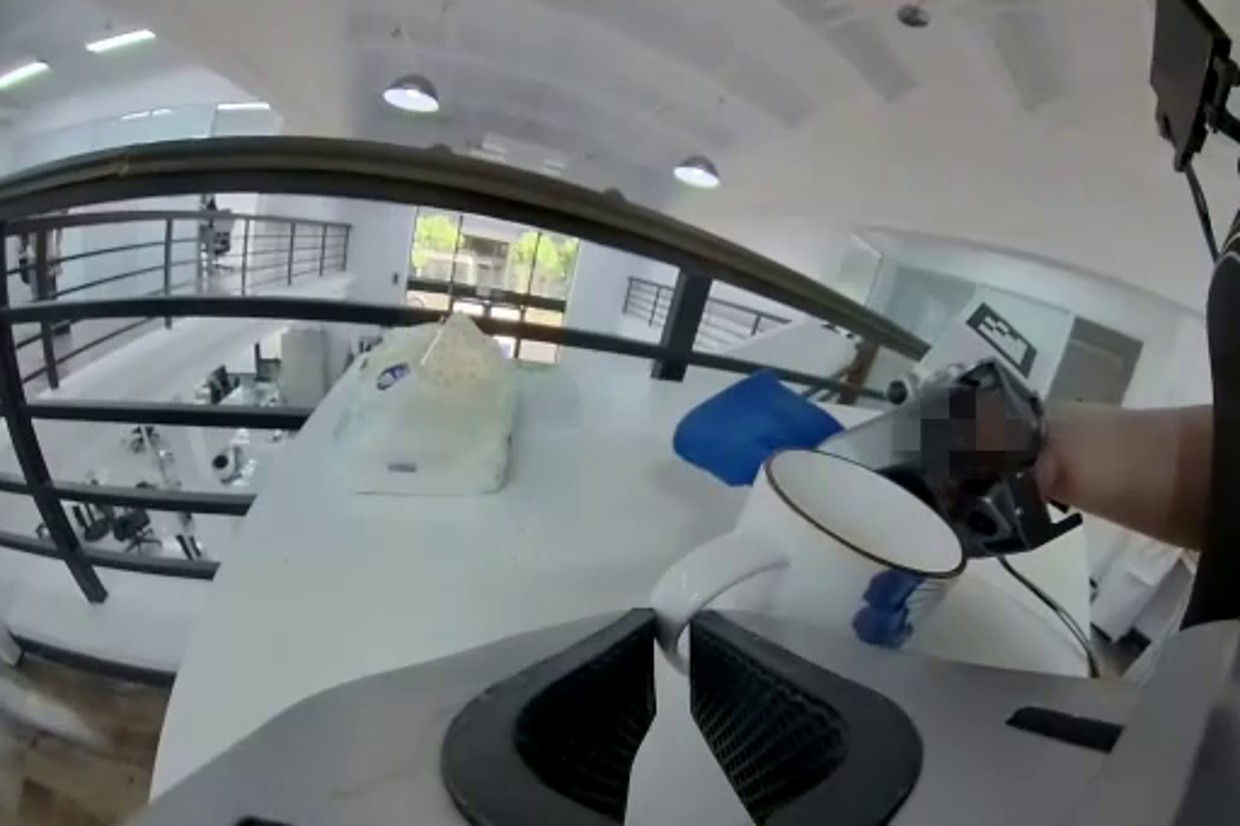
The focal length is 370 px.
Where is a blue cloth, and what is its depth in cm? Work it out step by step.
Location: (749, 420)
Opposite edges: (690, 462), (802, 400)
Apparent size = sqrt((802 - 690)**2 + (462 - 400)**2) = 128 px
Real size ~ 7.4 cm
Distance from the camera = focal length * real size / apparent size = 370 * 7.4 / 128 = 21.4 cm
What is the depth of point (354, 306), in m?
0.434
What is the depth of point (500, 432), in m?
0.211
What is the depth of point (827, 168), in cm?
343.3
